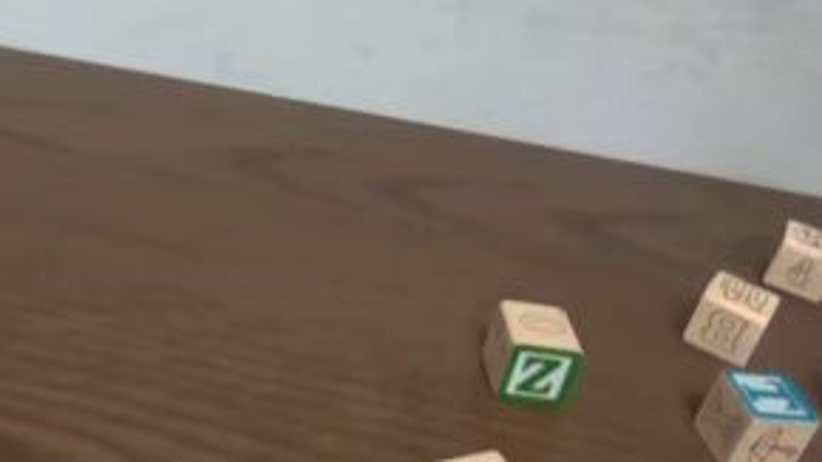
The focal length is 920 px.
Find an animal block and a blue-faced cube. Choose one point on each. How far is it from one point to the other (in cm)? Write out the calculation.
Animal block: pixel (534, 355), depth ≈ 37.0 cm
Blue-faced cube: pixel (755, 418), depth ≈ 35.0 cm
Offset across the image ≈ 8.2 cm
Depth offset = 37.0 - 35.0 = 2.0 cm
Distance = sqrt(offset across the image^2 + depth offset^2) = sqrt(8.2^2 + 2.0^2) = 8.4 cm
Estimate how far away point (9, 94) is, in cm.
54.2
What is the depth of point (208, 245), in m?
0.45
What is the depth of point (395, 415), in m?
0.36
